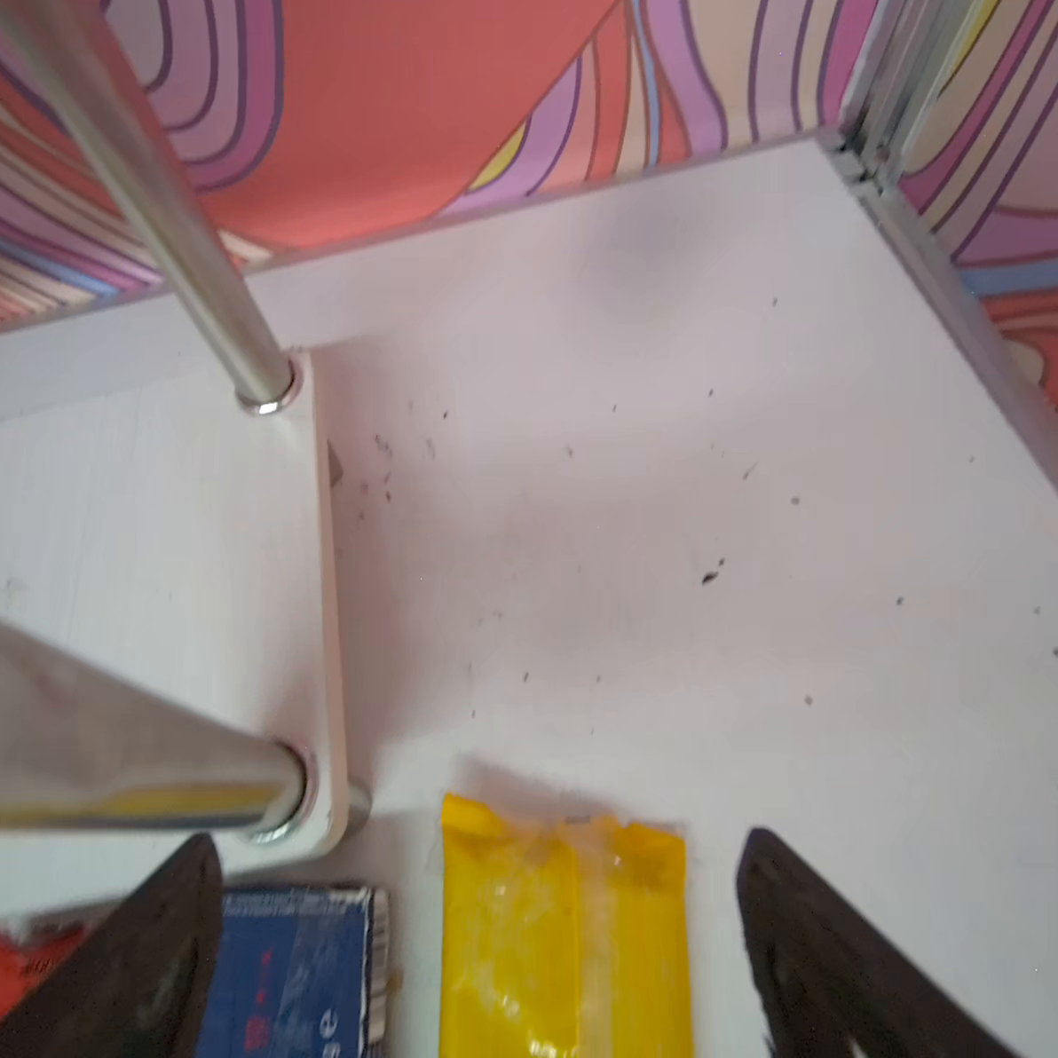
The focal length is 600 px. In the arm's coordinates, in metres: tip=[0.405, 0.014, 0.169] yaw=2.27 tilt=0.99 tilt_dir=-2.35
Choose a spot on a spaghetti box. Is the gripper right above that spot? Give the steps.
Spaghetti box: pixel (300, 971)
Going straight down, the gripper lands at: (519, 877)
Gap right in the image ≈ -0.074 m
Gap up in the image ≈ -0.026 m
Image right, in the arm's axes = (cos(yaw), sin(yaw)) = (cos(2.27), sin(2.27)) = (-0.644, 0.765)
Image up, in the arm's axes = (-sin(yaw), cos(yaw)) = (-0.765, -0.644)
Move = gap right * image right + gap up * image up = -0.074 * (-0.644, 0.765) + (-0.026) * (-0.765, -0.644) = (0.068, -0.040) m
New position = tip + move = (0.405, 0.014) + (0.068, -0.040) = (0.473, -0.026) m
Distance to move = sqrt(0.068^2 + (-0.040)^2) = 0.079 m
Lined up (within 0.02 m)? 0.079 >= 0.02, so no
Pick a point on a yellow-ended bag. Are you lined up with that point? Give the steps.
Yellow-ended bag: pixel (566, 908)
Going straight down, the gripper lands at: (519, 877)
Gap right in the image ≈ 0.016 m
Gap up in the image ≈ -0.009 m
Image right, in the arm's axes = (cos(yaw), sin(yaw)) = (cos(2.27), sin(2.27)) = (-0.644, 0.765)
Image up, in the arm's axes = (-sin(yaw), cos(yaw)) = (-0.765, -0.644)
Move = gap right * image right + gap up * image up = 0.016 * (-0.644, 0.765) + (-0.009) * (-0.765, -0.644) = (-0.003, 0.018) m
New position = tip + move = (0.405, 0.014) + (-0.003, 0.018) = (0.402, 0.032) m
Distance to move = sqrt((-0.003)^2 + 0.018^2) = 0.018 m
Lined up (within 0.02 m)? 0.018 < 0.02, so yes
